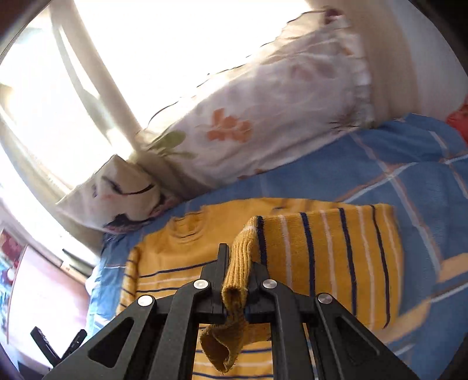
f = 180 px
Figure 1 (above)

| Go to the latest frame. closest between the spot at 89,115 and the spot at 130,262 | The spot at 89,115 |
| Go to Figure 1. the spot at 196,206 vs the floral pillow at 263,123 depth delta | 6.3 inches |
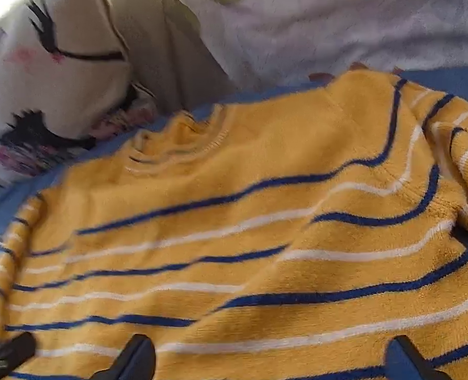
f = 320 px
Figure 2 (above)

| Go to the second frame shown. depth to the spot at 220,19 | 12.1 inches |
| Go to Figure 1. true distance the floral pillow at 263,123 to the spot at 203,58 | 6.9 inches |
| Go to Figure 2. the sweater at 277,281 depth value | 5.7 inches |
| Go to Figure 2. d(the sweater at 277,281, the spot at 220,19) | 11.0 inches |
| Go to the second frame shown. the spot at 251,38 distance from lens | 12.5 inches |
